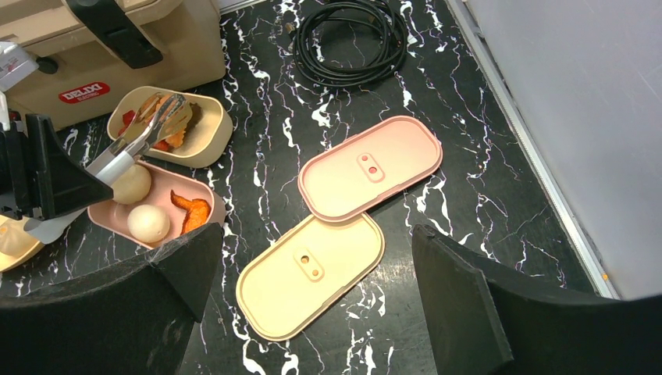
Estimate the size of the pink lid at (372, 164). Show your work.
True size: about 18.6 cm
Edges: (306, 201), (431, 133)
Size in pixels = sqrt((431 - 306)^2 + (201 - 133)^2) = 142 px
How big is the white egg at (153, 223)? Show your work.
True size: about 5.3 cm
Edges: (127, 223), (169, 223)
Size in pixels = 169 - 127 = 42 px
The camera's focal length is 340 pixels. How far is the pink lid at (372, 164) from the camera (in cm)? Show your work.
Distance = focal length * true size / size in pixels = 340 * 18.6 / 142 = 44.5 cm
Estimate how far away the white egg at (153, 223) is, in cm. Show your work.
Distance = focal length * true size / size in pixels = 340 * 5.3 / 42 = 42.9 cm
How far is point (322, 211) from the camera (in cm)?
42.4
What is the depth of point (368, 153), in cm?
44.9
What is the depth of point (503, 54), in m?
0.462
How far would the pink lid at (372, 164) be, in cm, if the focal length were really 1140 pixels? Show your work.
Distance = focal length * true size / size in pixels = 1140 * 18.6 / 142 = 149.3 cm
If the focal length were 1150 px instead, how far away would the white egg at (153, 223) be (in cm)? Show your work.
Distance = focal length * true size / size in pixels = 1150 * 5.3 / 42 = 145.1 cm
